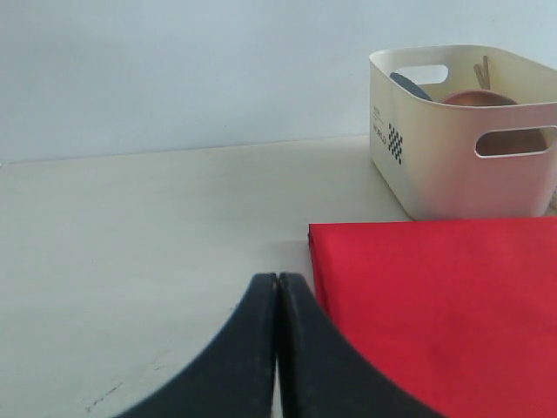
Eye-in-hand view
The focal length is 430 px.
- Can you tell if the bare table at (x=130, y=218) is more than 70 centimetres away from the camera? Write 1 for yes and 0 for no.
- 0
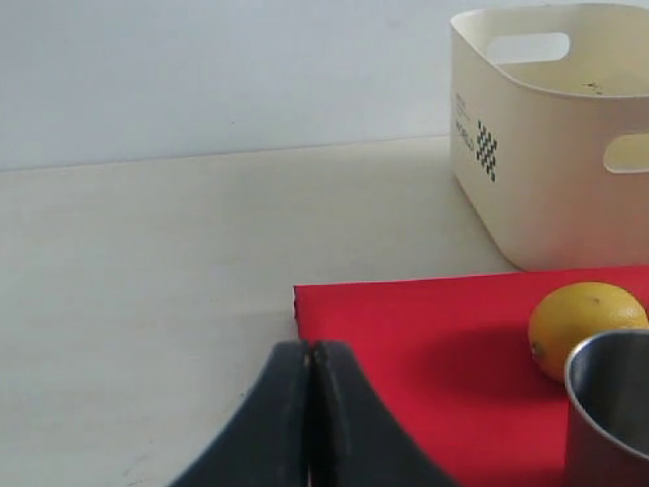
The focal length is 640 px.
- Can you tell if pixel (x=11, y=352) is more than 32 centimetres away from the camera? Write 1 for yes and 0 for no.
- 1
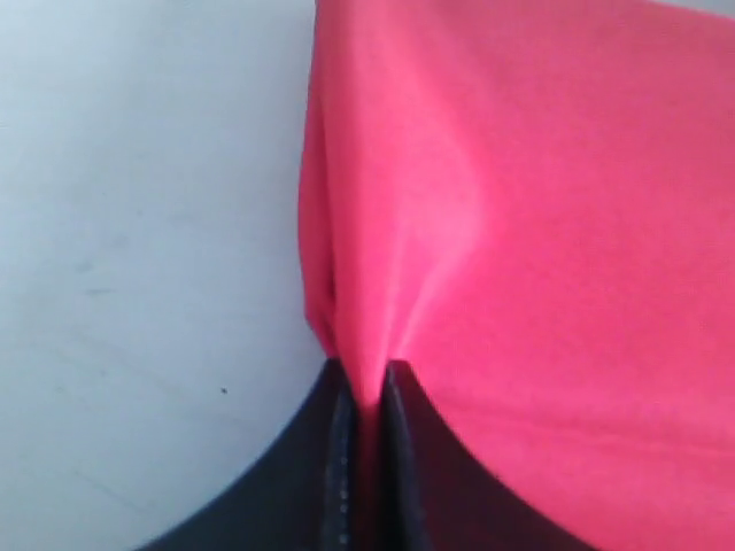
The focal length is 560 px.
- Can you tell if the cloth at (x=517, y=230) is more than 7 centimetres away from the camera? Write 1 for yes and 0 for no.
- 1
